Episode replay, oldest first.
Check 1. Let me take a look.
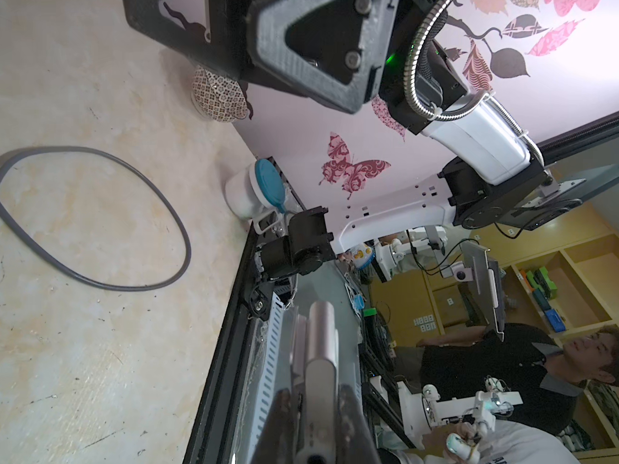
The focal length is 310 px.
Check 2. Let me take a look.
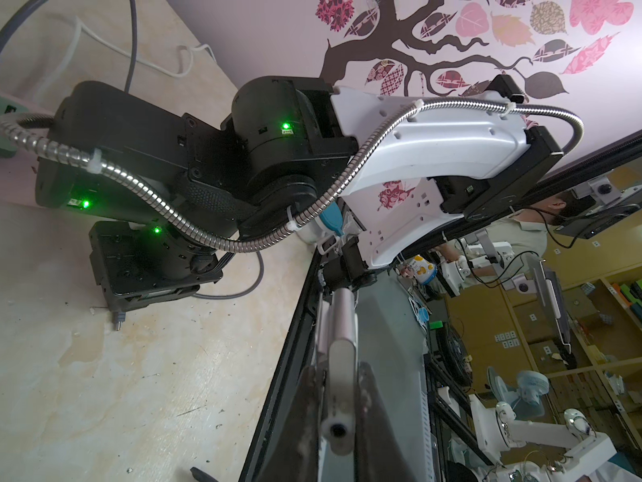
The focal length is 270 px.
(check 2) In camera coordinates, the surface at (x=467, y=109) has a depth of 216 mm.
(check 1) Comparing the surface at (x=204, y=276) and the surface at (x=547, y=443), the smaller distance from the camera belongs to the surface at (x=204, y=276).
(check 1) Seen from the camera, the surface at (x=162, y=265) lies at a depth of 375 mm.
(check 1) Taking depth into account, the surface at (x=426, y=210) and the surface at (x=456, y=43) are 392 mm apart.
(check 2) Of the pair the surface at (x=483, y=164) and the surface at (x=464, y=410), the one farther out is the surface at (x=464, y=410).
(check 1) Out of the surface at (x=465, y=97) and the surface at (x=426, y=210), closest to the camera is the surface at (x=465, y=97).
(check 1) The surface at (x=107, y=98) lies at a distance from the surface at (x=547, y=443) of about 1291 mm.
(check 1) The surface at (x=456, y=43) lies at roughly 625 mm from the camera.
